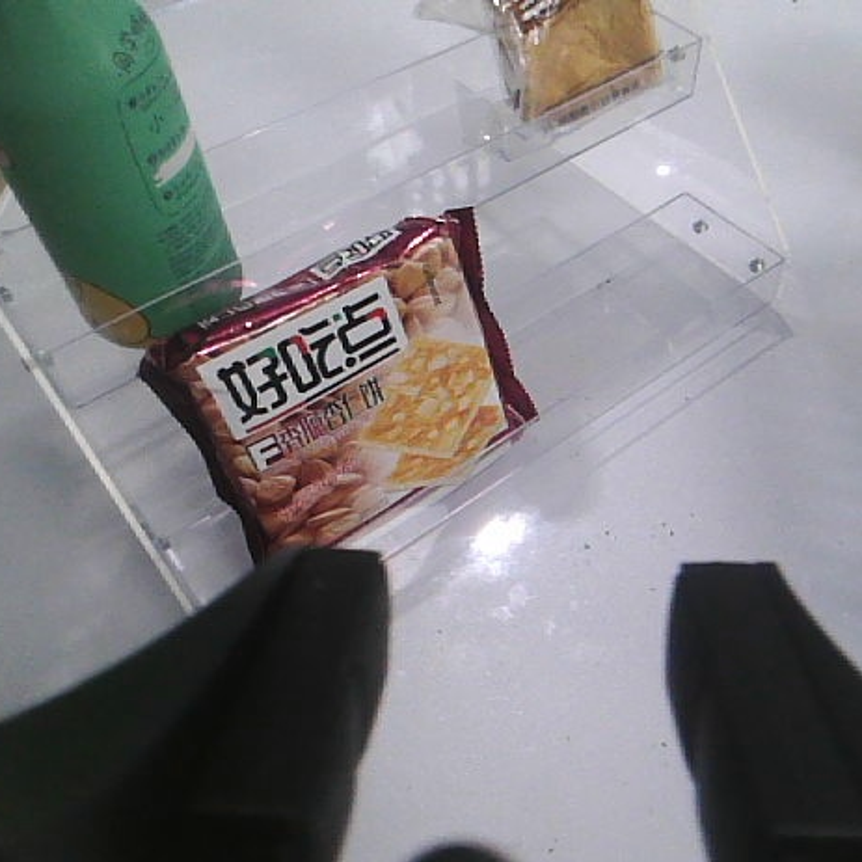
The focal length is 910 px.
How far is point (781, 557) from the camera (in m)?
0.419
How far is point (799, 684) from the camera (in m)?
0.089
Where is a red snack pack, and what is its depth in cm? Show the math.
Pixel: (350, 390)
Endpoints: (207, 463), (492, 316)
Size in the image = √((492 - 207)² + (463 - 316)²) = 321 px
True size ≈ 13.2 cm
Depth = focal length × true size / size in the image = 910 × 13.2 / 321 = 37.4 cm
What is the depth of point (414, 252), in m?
0.368
